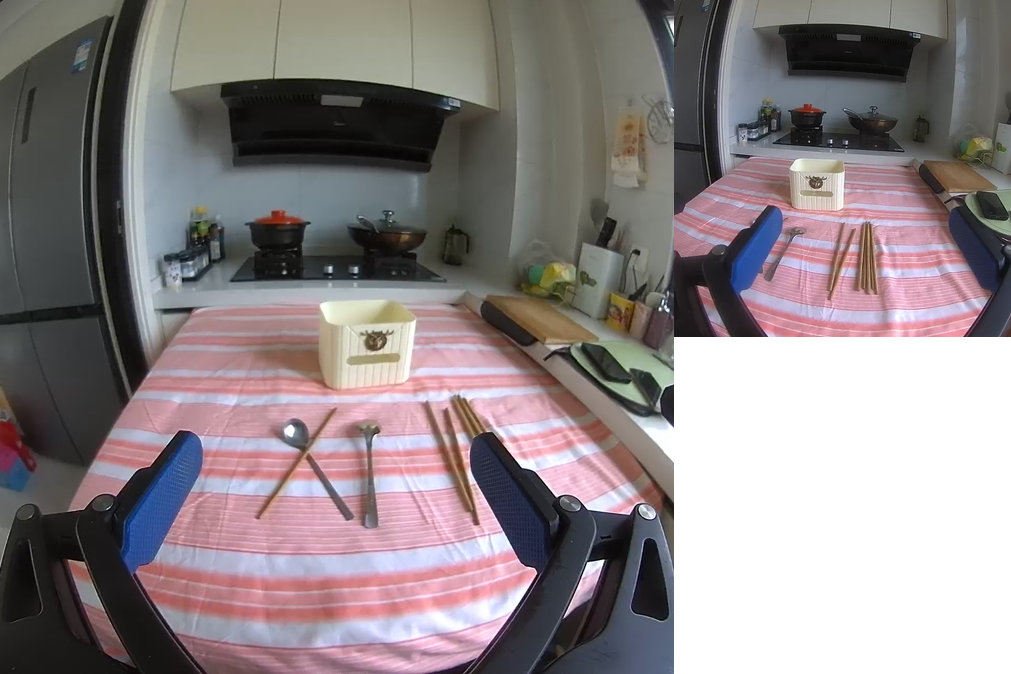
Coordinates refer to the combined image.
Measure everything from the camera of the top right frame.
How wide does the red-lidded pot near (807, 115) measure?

20.8 centimetres

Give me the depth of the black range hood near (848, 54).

129.2 centimetres

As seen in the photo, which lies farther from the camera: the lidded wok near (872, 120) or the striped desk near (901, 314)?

the lidded wok

